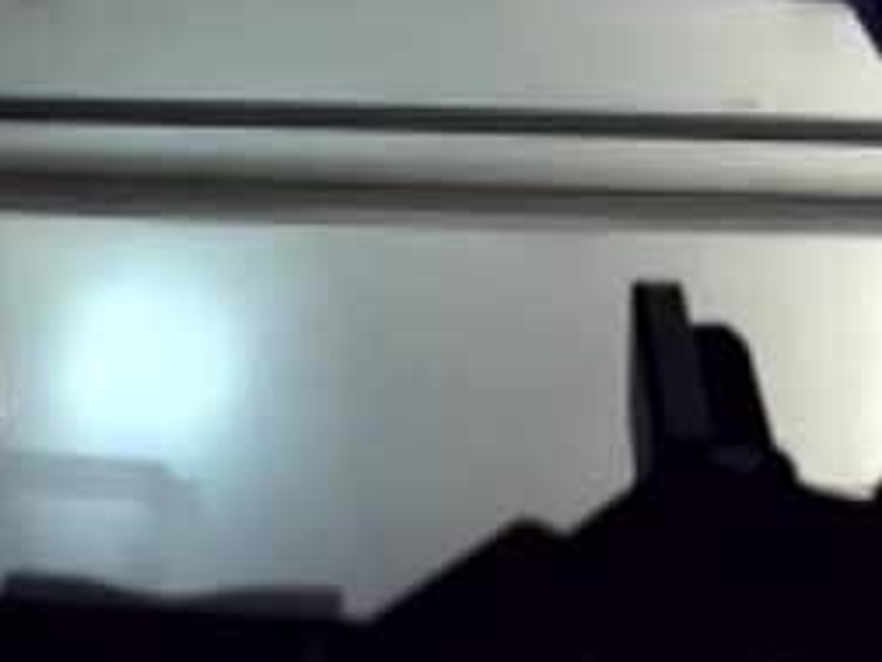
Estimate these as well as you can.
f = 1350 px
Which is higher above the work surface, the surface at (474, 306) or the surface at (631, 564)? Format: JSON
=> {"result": "surface at (631, 564)"}
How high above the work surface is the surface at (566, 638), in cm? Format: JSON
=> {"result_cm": 30.2}
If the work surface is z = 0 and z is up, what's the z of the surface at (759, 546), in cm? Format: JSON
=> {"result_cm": 28.1}
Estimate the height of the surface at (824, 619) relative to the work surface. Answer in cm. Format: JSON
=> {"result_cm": 28.4}
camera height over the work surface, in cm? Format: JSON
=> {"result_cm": 37.1}
